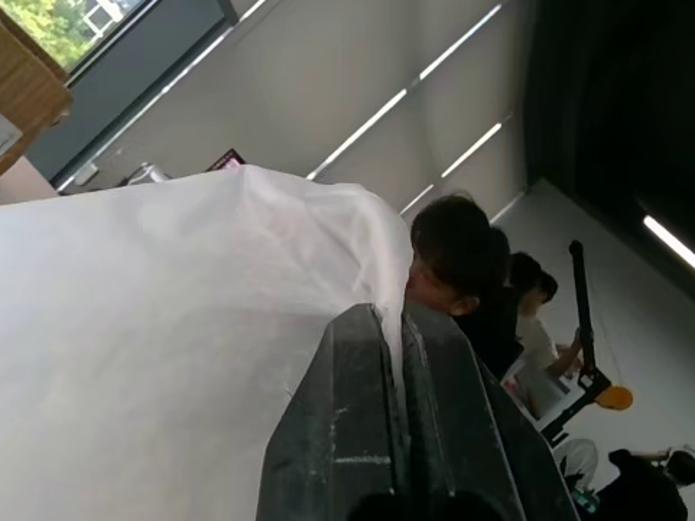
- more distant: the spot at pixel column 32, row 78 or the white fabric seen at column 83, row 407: the spot at pixel column 32, row 78
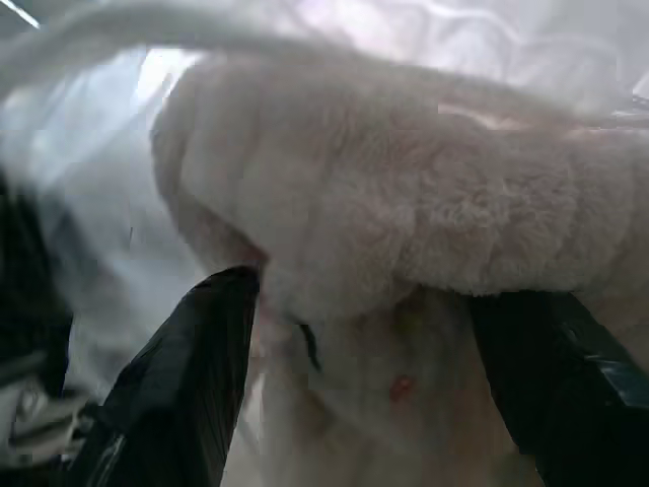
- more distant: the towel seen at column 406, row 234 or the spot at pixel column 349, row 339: the spot at pixel column 349, row 339
